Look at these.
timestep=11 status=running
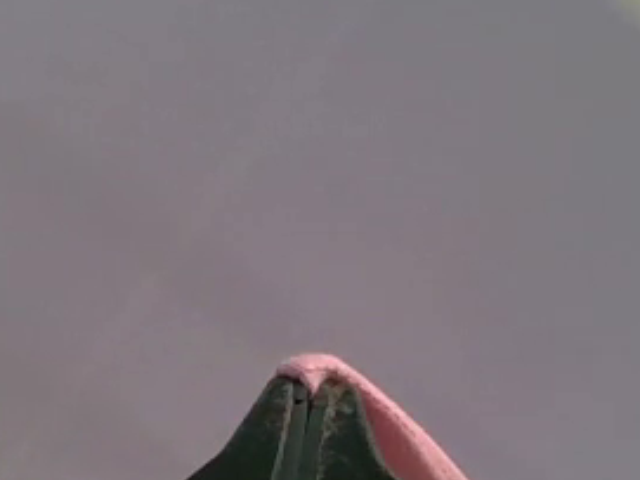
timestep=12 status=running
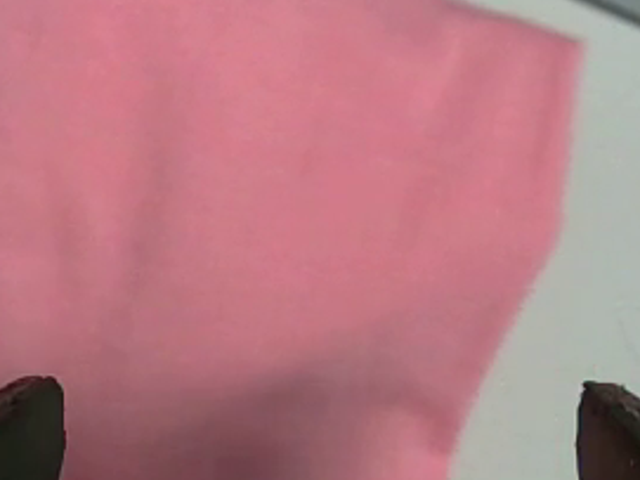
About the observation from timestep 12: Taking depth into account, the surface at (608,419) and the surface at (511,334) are 18.2 cm apart.
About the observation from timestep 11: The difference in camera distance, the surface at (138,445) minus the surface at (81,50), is 12.2 cm.
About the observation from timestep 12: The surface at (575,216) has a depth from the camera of 32.2 cm.
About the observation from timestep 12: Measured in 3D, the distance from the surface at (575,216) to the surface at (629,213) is 2.4 cm.
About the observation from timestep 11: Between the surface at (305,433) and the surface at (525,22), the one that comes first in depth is the surface at (305,433).
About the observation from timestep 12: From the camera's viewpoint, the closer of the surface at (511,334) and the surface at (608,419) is the surface at (608,419).
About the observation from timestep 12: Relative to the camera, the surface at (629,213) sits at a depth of 33.1 cm.
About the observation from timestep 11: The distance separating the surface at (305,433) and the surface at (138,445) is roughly 62.3 cm.
